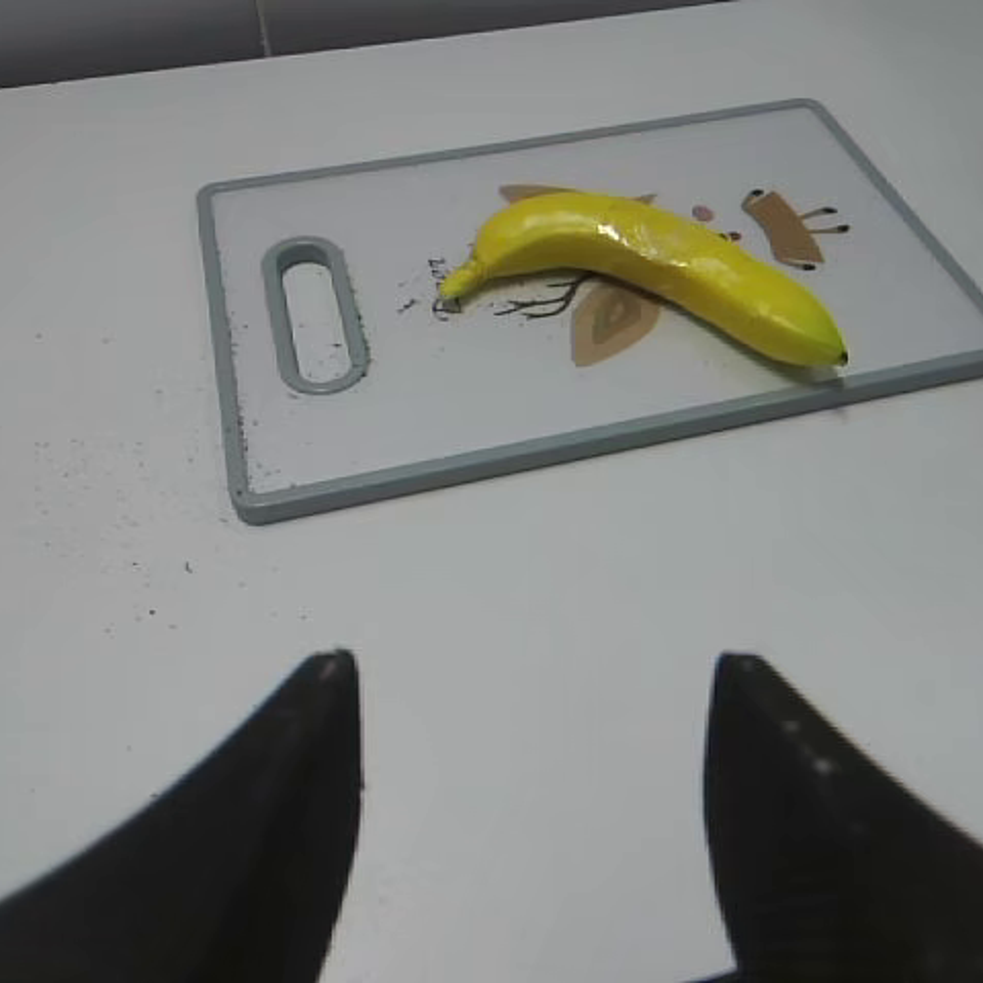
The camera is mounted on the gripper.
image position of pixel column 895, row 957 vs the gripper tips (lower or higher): lower
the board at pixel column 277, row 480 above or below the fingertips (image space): above
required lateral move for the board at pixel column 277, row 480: left
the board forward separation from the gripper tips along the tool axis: 12 inches
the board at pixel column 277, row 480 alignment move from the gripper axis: 4 inches left; 3 inches down
